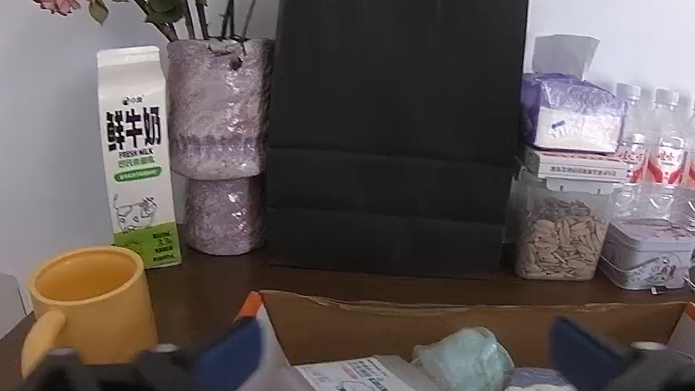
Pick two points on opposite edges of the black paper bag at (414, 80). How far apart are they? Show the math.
True span ≈ 24.5 cm
Edge pixels: (274, 69), (519, 89)
Apparent span = √((519 − 274)² + (89 − 69)²) = 246 px
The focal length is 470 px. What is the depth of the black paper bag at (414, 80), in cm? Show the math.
Distance = focal length × true span ÷ apparent span = 470 × 24.5 ÷ 246 = 46.8 cm
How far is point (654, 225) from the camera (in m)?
0.53
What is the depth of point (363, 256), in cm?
50.4
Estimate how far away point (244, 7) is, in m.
0.50
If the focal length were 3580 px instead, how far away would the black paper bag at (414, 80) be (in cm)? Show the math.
Distance = focal length × true span ÷ apparent span = 3580 × 24.5 ÷ 246 = 356.5 cm
